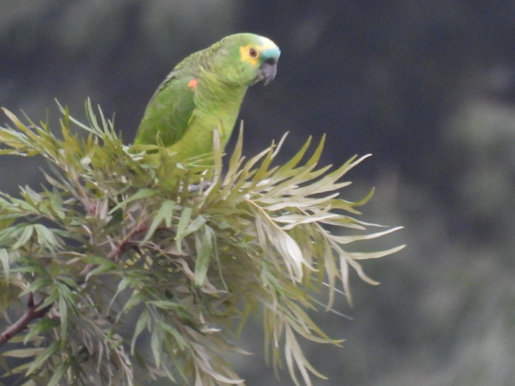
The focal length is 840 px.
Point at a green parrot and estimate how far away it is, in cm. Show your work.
Pixel: (206, 94)
Endpoints: (134, 143), (268, 38)
Size in the image = √((268 − 134)² + (143 − 38)²) = 170 px
Real size ≈ 21.0 cm
Distance = focal length × real size / size in the image = 840 × 21.0 / 170 = 103.8 cm
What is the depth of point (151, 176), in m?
0.790
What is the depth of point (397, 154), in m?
1.225
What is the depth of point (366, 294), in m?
1.248
